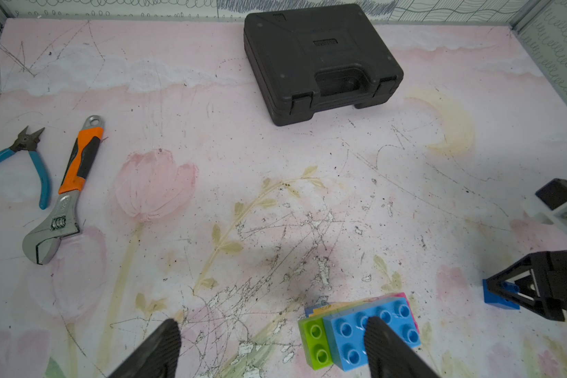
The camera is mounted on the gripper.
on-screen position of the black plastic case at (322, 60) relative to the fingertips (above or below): above
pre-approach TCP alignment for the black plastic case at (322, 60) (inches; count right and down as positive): [+3.2, -4.3]
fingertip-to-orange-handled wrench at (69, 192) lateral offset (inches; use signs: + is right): -10.4
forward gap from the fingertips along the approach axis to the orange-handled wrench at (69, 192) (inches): 8.3
